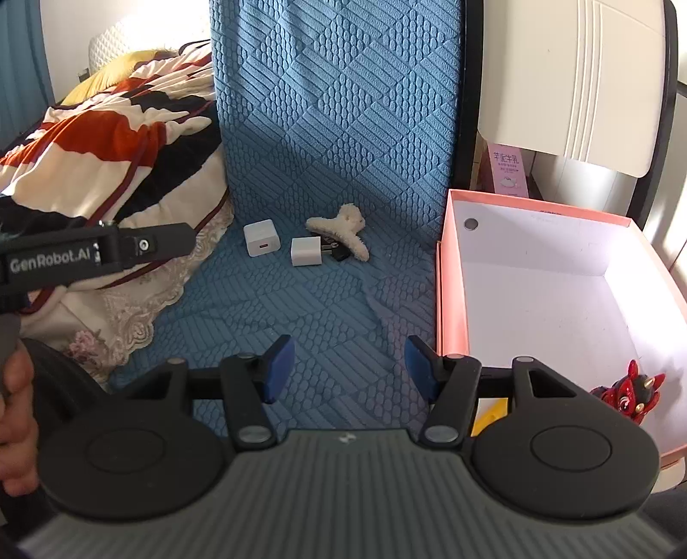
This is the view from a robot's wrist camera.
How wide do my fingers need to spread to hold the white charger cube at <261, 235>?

4.3cm

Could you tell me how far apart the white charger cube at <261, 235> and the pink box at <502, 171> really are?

94.6cm

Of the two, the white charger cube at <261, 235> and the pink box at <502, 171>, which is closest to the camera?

The white charger cube

